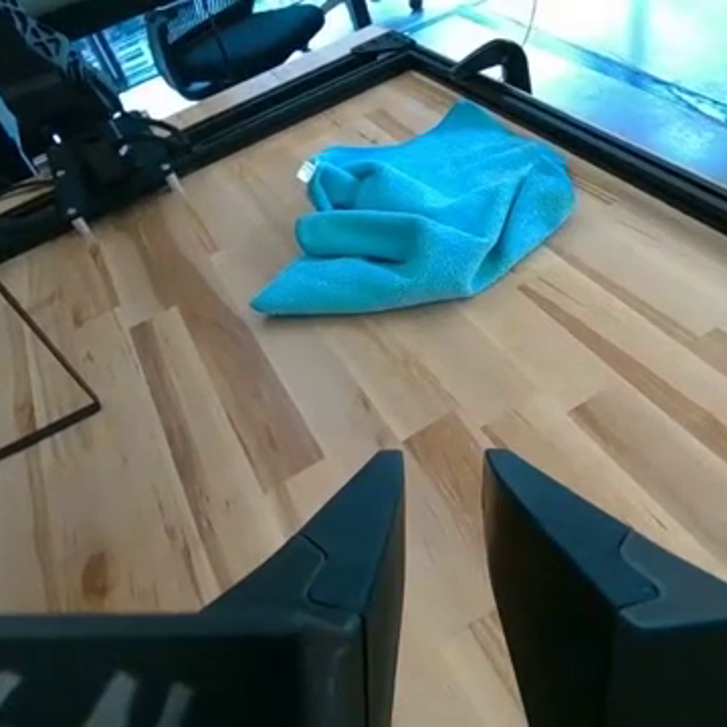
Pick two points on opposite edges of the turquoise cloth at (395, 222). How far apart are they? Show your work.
True size ≈ 21.9 cm
Edge pixels: (301, 256), (562, 165)
Apparent size = sqrt((562 - 301)^2 + (256 - 165)^2) = 276 px
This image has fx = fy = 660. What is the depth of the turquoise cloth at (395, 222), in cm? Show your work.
Distance from the camera = focal length * true size / apparent size = 660 * 21.9 / 276 = 52.4 cm
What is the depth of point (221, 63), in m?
2.38
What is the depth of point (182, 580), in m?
0.38
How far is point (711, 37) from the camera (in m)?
2.49
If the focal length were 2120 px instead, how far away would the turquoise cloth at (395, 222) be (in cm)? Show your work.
Distance from the camera = focal length * true size / apparent size = 2120 * 21.9 / 276 = 168.2 cm
